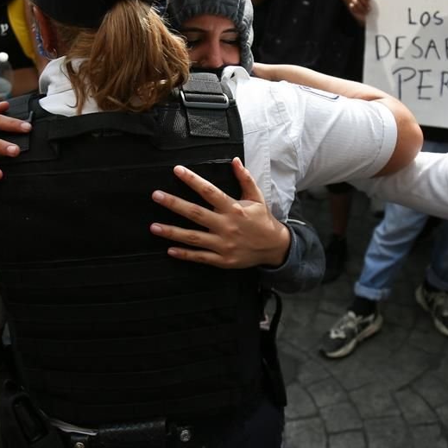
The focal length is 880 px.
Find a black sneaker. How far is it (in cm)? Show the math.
Location: (350, 333)
Opposite edges: (320, 352), (380, 313)
Size in pixels = √((380 − 320)² + (352 − 313)²) = 72 px
Physical size ≈ 20.5 cm
Depth = focal length × physical size ÷ size in pixels = 880 × 20.5 ÷ 72 = 250.6 cm
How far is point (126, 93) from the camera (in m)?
1.338
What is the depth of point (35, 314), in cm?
139.4
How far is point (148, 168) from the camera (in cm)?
134.3
